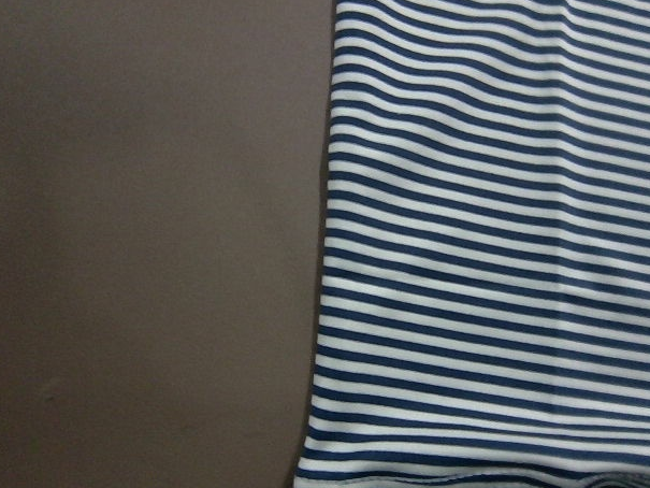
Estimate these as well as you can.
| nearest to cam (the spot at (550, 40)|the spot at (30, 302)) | The spot at (30, 302) |
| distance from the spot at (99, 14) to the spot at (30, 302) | 10 centimetres |
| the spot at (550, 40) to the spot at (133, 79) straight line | 15 centimetres |
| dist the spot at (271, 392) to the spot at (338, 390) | 2 centimetres |
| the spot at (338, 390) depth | 16 centimetres |
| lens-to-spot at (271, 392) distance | 16 centimetres |
